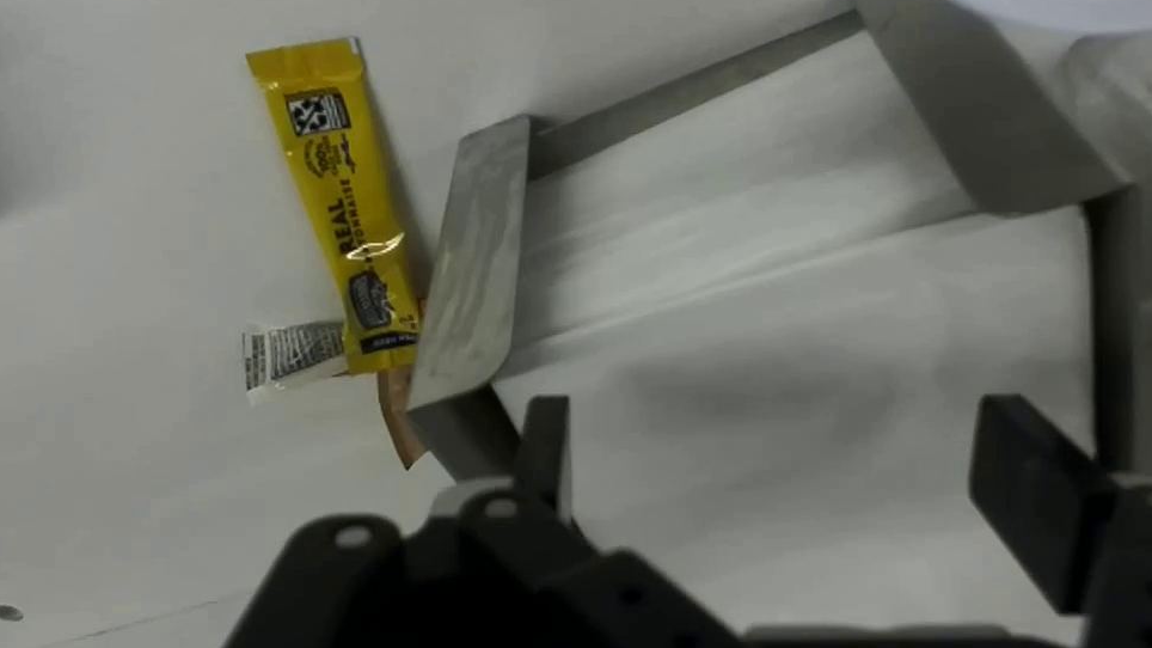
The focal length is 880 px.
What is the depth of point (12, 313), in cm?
29.2
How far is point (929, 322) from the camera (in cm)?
17.8
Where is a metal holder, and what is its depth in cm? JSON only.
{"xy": [1025, 165], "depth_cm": 16.1}
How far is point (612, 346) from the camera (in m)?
0.19
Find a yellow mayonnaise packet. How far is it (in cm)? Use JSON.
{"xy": [308, 75], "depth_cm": 24.0}
